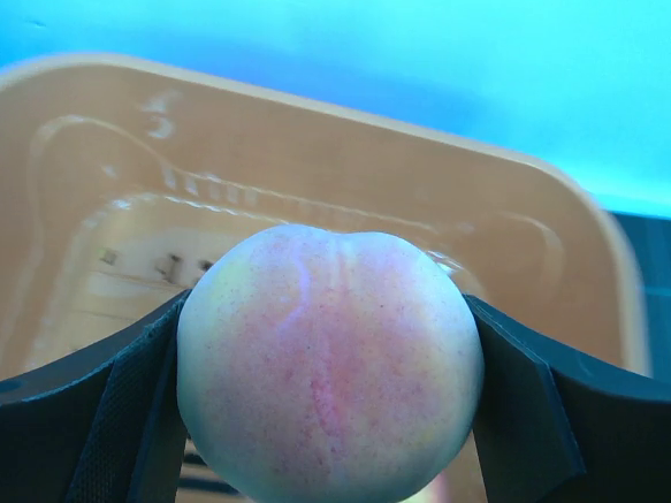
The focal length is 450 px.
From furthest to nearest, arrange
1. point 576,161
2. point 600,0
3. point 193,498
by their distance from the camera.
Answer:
1. point 576,161
2. point 600,0
3. point 193,498

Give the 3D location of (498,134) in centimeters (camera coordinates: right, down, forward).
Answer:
(14.9, -10.7, 40.7)

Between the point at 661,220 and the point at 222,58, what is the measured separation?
1.620 feet

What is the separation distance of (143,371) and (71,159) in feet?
0.850

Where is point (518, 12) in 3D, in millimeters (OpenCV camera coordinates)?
(119, -155, 288)

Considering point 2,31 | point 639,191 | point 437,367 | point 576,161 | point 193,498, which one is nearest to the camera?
point 193,498

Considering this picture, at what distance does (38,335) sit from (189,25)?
9.56 inches

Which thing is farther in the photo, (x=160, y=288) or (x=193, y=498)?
(x=160, y=288)

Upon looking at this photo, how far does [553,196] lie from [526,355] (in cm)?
23.3

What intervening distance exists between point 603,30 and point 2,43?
432mm

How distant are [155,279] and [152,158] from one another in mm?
93

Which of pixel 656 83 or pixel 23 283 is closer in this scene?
pixel 23 283

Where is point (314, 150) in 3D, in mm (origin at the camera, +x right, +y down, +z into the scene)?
(-14, -67, 299)

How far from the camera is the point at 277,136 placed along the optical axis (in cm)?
29.0

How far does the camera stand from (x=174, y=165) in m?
0.337

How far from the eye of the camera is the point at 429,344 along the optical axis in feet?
0.333

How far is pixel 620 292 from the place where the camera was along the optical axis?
0.257 m

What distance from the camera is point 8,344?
0.971ft

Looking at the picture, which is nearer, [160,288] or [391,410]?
[391,410]

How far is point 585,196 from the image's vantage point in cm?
28.3

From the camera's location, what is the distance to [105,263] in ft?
1.141

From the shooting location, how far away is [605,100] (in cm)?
36.4

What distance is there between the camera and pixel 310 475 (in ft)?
0.291
